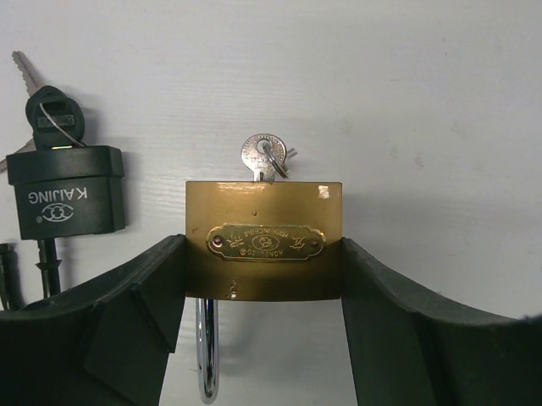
(1) how far point (395, 257) from point (321, 144)
Use inches. Tell me briefly.
Solution: ~3.1 inches
(2) what depth is point (222, 43) at
Use inches. Tell me briefly.
Solution: That's 7.9 inches.
(3) How far from the camera would you say point (394, 218) is? Use inches. Tell me briefly.
Solution: Approximately 7.7 inches.
(4) Distance between point (178, 392) and point (394, 218) please
Use inches. Tell me briefly.
Solution: approx 6.5 inches
(5) What distance is point (280, 342) from the camera at? Use inches. Tell me briefly.
Solution: The depth is 7.7 inches.
(6) Depth of point (321, 144) from the viewer? Use inches. Tell me briefly.
Solution: Estimated at 7.8 inches.
(7) Estimate the distance between the camera and point (262, 238). Use inches. Tell me briefly.
Solution: 5.3 inches from the camera.
(8) What's the depth of point (178, 392) in this frame? Use inches. Tell me briefly.
Solution: Its depth is about 7.7 inches.
